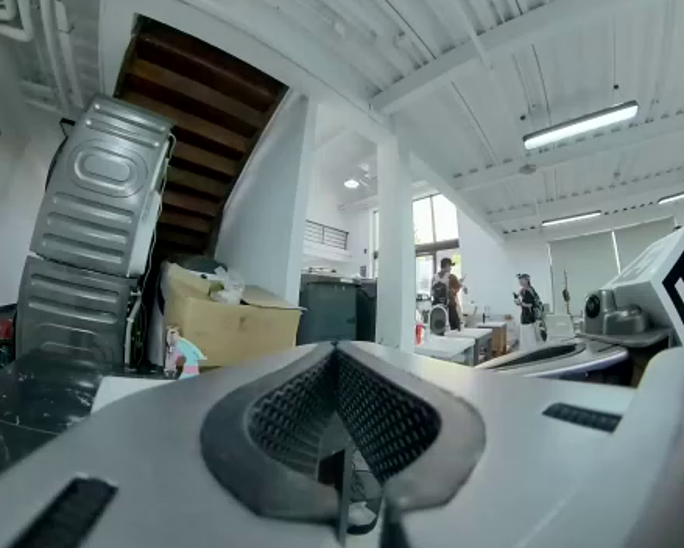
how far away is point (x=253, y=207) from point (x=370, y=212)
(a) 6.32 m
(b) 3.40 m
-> b
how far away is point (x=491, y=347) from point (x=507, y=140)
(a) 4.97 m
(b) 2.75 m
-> b
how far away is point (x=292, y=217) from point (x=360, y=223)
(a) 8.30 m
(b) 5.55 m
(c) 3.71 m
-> c
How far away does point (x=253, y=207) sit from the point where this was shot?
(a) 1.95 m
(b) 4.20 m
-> a
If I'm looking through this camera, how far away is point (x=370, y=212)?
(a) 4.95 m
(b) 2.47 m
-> a
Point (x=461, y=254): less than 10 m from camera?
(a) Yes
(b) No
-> a
